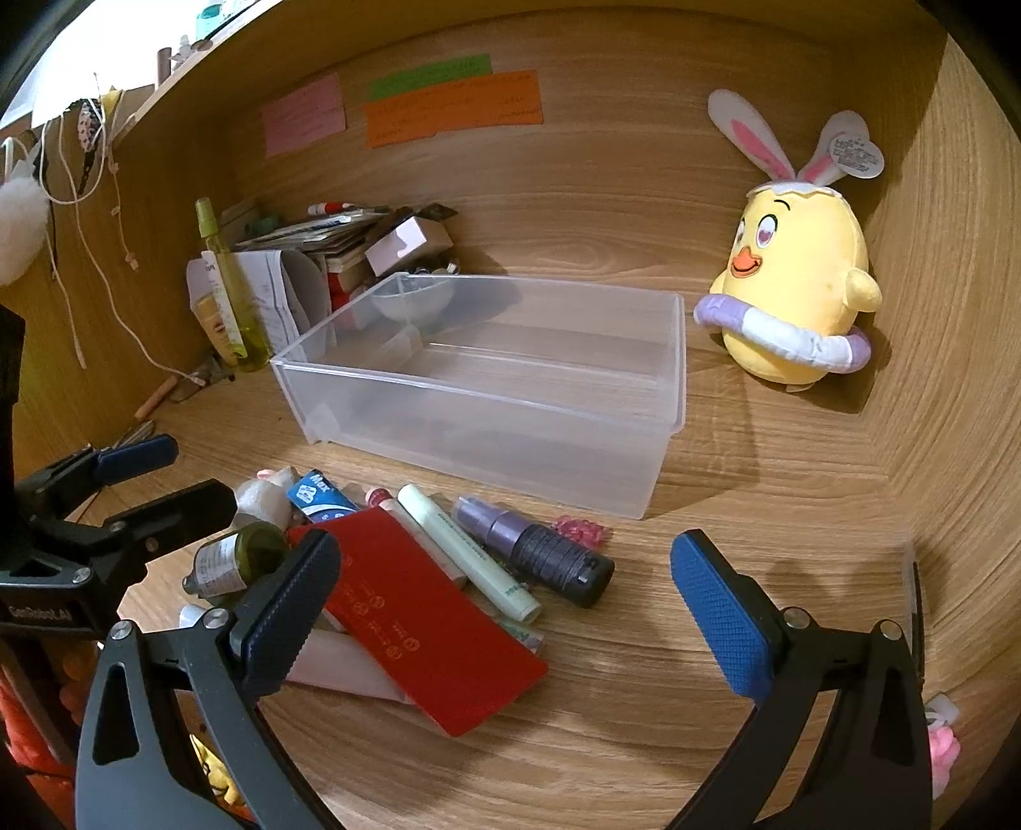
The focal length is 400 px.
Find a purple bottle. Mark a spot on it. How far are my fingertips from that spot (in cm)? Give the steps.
Where the fingertips would meet: pixel (506, 532), depth ≈ 12.9 cm
Purple bottle: pixel (536, 550), depth ≈ 17.4 cm
Forward = object depth − fingertip depth = 17.4 − 12.9 = 4.5 cm
Right of the fingertips ≈ 1.4 cm
Down from the fingertips ≈ 2.1 cm
Distance = √(forward² + right² + down²) = √(4.5² + 1.4² + 2.1²) = 5.2 cm
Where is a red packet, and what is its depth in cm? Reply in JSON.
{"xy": [422, 626], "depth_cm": 14.3}
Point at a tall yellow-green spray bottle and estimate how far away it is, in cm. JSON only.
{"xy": [230, 294], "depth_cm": 34.3}
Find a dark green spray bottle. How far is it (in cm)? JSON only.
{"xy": [240, 559], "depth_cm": 14.6}
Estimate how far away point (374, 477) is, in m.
0.25
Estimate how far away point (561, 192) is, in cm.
35.8
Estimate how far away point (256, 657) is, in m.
0.06
